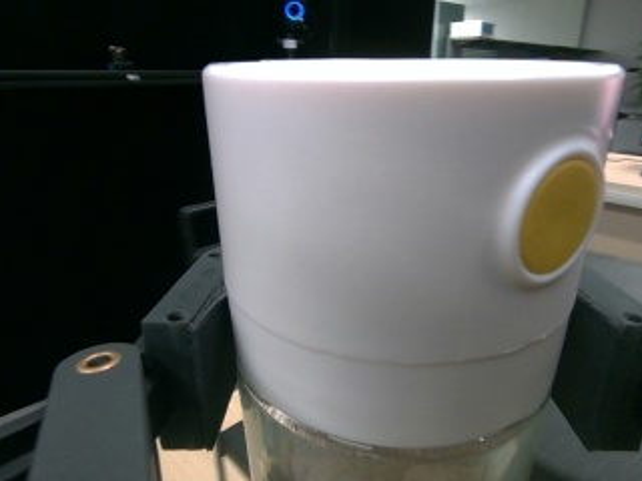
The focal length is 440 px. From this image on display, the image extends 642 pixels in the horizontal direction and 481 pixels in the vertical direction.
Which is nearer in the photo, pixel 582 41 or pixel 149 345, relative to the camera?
pixel 149 345

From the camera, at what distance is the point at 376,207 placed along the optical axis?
0.05 m

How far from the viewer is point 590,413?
0.07m

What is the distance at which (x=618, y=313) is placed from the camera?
68mm

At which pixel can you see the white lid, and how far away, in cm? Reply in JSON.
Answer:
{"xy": [402, 249], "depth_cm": 5.1}

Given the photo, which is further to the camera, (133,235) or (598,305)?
(133,235)

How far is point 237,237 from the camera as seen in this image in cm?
6.4

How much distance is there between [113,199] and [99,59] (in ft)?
1.16

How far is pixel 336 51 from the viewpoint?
4.259 feet

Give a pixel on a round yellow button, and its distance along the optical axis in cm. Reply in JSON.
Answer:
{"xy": [550, 213], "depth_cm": 5.2}

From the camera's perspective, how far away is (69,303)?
1201 mm

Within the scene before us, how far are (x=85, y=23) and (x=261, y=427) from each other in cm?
127.6

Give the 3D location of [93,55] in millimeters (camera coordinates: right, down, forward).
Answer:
(-562, -460, 1104)

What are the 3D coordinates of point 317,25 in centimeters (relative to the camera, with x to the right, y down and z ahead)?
(-0.7, -64.4, 129.9)

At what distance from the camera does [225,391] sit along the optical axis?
8.2cm

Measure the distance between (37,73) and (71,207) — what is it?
0.32 metres

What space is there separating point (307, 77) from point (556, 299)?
46mm

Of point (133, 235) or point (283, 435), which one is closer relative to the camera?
point (283, 435)

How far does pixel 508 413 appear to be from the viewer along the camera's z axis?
0.07 metres
